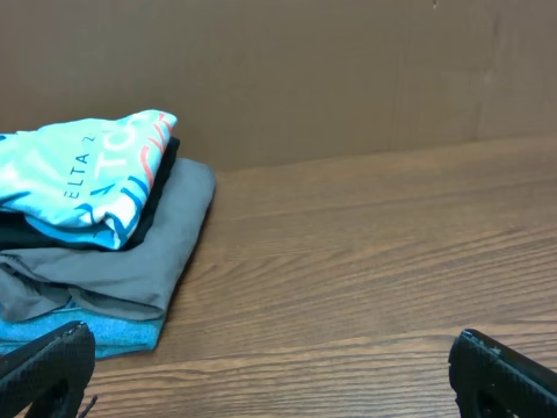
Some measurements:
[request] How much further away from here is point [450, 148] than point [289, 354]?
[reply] approx. 32.3 cm
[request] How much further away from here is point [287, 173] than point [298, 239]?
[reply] approx. 15.7 cm
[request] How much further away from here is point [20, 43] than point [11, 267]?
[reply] approx. 18.3 cm
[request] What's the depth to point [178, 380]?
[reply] approx. 28.3 cm
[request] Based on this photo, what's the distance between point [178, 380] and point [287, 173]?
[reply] approx. 36.6 cm
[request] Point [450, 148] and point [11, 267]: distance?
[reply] approx. 61.2 cm
